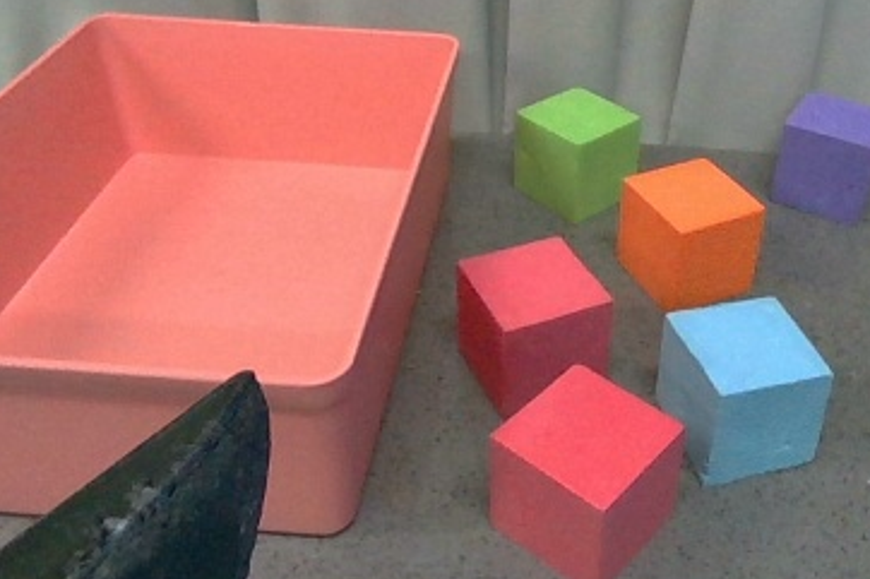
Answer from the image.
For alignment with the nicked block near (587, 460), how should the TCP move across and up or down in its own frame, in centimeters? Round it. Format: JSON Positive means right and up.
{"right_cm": 0, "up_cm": -20}
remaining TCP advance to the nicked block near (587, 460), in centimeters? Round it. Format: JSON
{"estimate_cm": 21}
